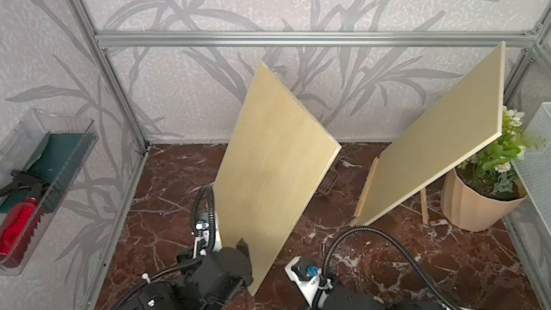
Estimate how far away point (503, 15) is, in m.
0.94
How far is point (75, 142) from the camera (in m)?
0.72
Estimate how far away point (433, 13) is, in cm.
93.5
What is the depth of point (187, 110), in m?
1.17
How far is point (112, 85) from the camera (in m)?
1.05
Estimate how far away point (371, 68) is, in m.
1.06
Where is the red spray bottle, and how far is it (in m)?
(10, 244), 0.571 m
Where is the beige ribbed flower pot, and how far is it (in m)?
(465, 207), 0.924 m
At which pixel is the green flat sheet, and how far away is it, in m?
(57, 157), 0.776 m
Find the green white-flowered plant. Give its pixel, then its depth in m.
(493, 170), 0.942 m
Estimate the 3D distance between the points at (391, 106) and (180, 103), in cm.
68.7
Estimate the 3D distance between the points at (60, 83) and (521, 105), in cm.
126.2
